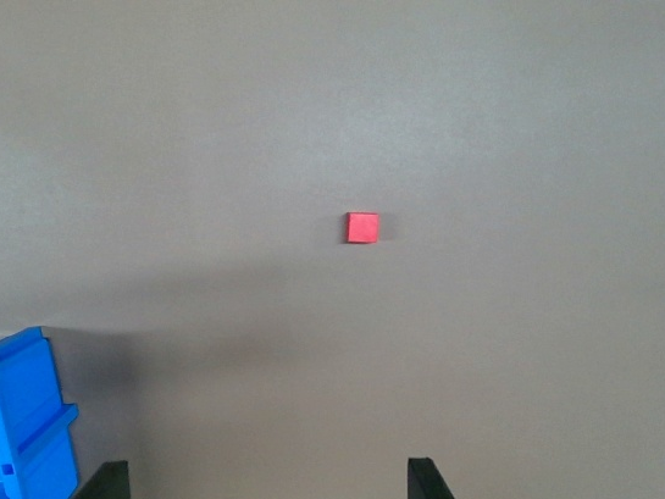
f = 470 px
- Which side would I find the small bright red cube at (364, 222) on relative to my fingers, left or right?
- right
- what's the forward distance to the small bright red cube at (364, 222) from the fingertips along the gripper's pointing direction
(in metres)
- 0.422 m
